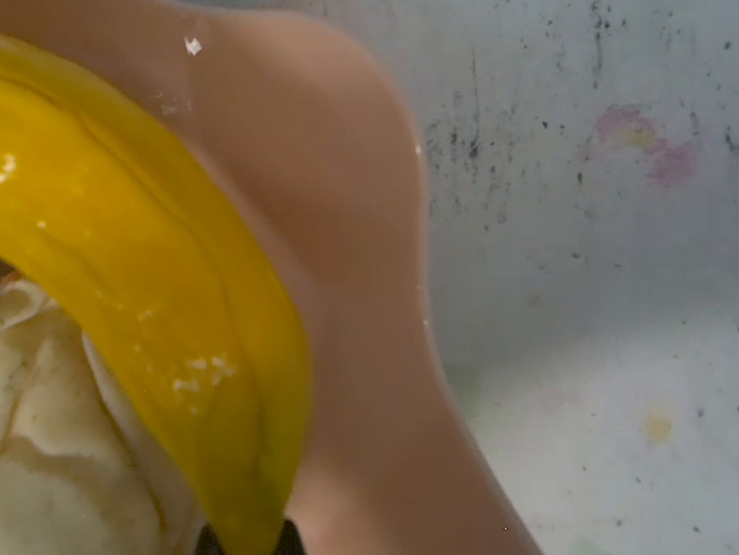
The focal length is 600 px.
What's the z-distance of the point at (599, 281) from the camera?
0.181 m
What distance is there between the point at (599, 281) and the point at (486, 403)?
0.043 m
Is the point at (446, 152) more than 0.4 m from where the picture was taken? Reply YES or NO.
NO
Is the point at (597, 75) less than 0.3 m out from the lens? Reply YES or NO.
YES
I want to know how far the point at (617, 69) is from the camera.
0.179 m
